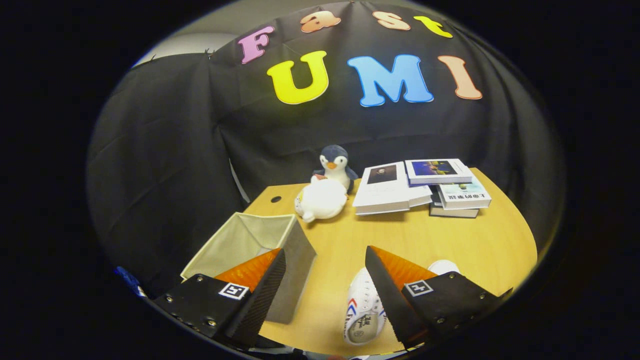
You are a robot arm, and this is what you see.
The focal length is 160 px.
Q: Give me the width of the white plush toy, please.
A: The white plush toy has a width of 17.5 cm.
